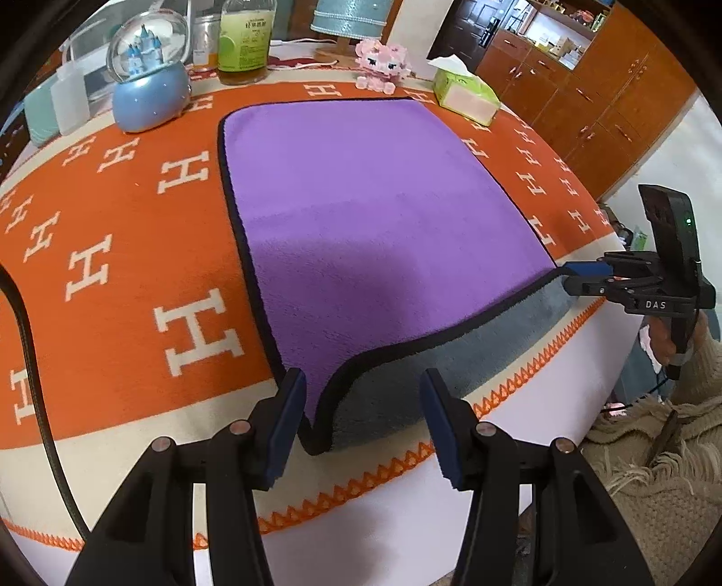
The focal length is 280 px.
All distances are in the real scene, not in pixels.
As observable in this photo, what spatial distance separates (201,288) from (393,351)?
0.391ft

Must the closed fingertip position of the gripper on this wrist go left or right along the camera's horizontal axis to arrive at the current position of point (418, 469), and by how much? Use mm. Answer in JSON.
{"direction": "right", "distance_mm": 35}

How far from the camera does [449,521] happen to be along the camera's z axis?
0.415 feet

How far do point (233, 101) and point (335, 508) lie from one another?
0.404 metres

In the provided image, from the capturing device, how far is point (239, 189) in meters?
0.181

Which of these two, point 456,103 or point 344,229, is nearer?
point 344,229

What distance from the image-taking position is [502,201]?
0.868 ft

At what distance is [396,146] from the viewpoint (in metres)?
0.252

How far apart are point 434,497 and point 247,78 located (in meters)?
0.487

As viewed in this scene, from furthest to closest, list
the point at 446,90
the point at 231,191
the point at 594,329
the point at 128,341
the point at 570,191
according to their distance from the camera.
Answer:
the point at 570,191
the point at 446,90
the point at 594,329
the point at 231,191
the point at 128,341

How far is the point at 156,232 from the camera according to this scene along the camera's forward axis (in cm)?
15.5

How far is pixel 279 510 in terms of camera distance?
0.111 m

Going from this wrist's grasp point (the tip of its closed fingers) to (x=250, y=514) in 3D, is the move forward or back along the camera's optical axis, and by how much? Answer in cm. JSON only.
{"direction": "back", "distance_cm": 8.6}

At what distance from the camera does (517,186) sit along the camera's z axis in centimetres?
30.3

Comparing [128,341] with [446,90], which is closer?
[128,341]

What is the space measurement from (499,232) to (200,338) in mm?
262

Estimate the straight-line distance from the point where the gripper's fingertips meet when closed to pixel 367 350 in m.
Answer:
0.019

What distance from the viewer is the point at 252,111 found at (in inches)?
8.95

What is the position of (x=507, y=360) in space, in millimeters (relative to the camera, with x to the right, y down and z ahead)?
(103, 38, 171)

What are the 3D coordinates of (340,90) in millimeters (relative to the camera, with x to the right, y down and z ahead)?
(-27, -303, 305)

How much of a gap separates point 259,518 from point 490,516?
121 mm

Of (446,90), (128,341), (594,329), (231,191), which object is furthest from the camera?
(446,90)

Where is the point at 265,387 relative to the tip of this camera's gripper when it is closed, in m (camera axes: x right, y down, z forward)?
(-0.049, 0.009, 0.007)

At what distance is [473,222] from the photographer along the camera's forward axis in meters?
0.232

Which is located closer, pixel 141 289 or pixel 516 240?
pixel 141 289

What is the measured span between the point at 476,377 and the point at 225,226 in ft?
0.636

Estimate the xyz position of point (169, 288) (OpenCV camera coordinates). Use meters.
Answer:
(-0.118, -0.010, 0.143)
